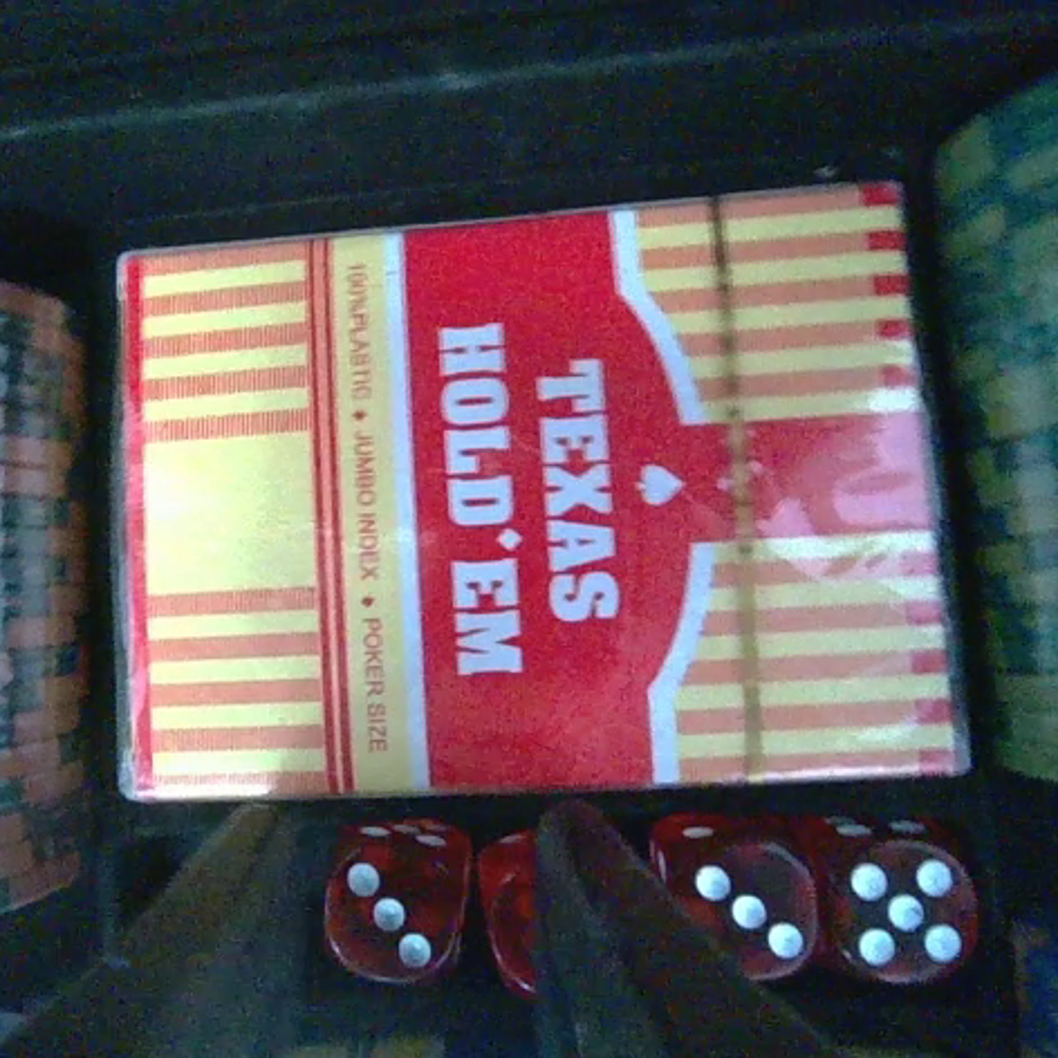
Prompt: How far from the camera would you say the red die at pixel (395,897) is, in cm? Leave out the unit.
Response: 10.1

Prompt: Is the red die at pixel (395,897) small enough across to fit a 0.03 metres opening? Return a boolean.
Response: true

